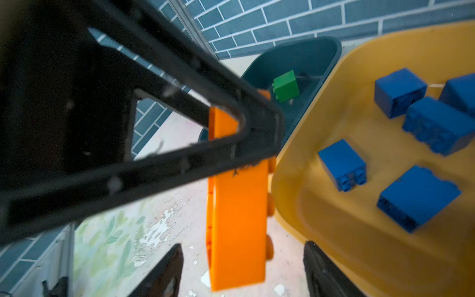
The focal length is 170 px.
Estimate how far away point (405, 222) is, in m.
0.150
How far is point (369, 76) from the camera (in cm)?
22.7
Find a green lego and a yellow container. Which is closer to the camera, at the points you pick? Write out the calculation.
Green lego: pixel (286, 91), depth ≈ 30.8 cm
Yellow container: pixel (393, 262), depth ≈ 14.6 cm
Comparison: 14.6 < 30.8
Answer: yellow container
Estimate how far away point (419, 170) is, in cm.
14.3
